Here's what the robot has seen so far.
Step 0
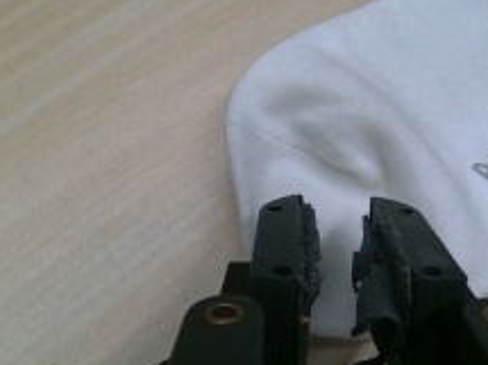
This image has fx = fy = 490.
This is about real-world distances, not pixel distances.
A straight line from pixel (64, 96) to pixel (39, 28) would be 25 mm long.
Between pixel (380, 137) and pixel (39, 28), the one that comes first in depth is pixel (380, 137).
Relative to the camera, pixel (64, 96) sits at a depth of 136 mm.
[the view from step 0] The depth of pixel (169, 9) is 151 mm.
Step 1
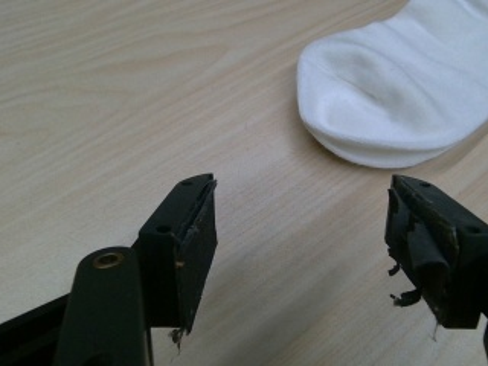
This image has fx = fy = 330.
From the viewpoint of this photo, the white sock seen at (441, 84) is 164 mm away.
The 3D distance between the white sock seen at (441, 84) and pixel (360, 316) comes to 127 mm.
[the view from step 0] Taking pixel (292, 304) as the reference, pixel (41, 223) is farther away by 46 mm.
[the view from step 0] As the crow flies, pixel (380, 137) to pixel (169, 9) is 77 mm.
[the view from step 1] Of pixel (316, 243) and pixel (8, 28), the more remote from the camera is pixel (8, 28).
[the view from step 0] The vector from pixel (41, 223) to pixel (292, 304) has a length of 71 mm.
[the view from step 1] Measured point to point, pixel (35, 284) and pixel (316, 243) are 100 mm apart.
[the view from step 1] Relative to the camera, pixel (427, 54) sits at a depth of 179 mm.
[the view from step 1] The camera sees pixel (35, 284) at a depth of 119 mm.
